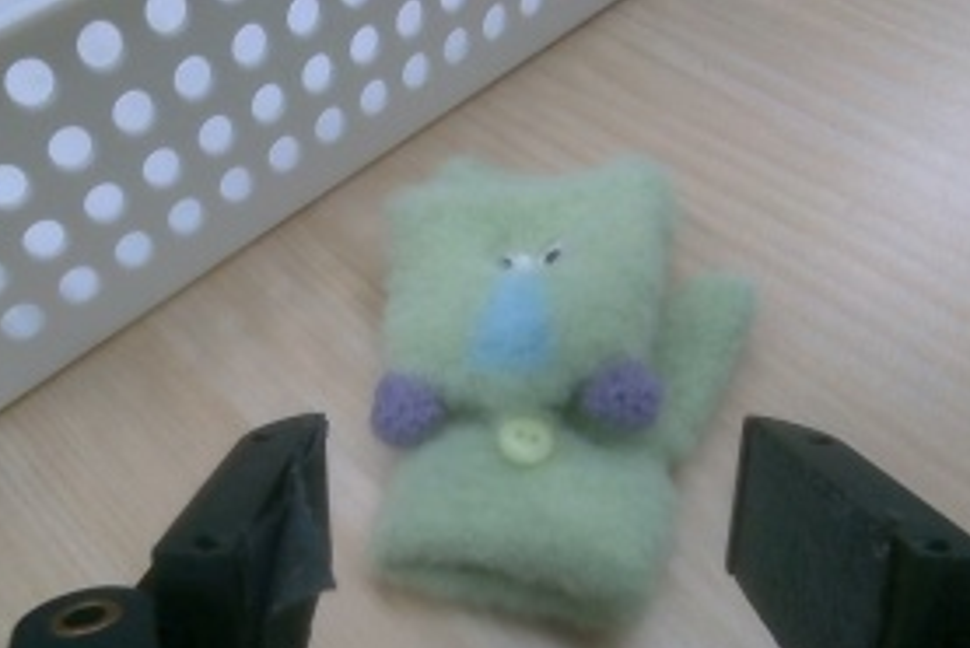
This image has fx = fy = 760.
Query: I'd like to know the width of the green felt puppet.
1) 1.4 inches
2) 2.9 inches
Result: 2) 2.9 inches
